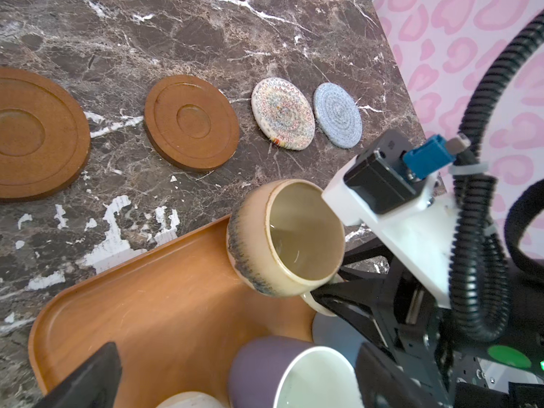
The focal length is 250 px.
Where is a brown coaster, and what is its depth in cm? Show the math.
Position in the image: (2, 127)
Edges: (1, 199), (5, 67)
Span in pixels = sqrt((5 - 1)^2 + (199 - 67)^2) = 132 px
Physical span: about 10.8 cm
Depth = focal length * physical span / span in pixels = 250 * 10.8 / 132 = 20.5 cm
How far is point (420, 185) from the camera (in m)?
0.123
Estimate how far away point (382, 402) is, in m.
0.080
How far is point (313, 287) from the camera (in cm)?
19.2
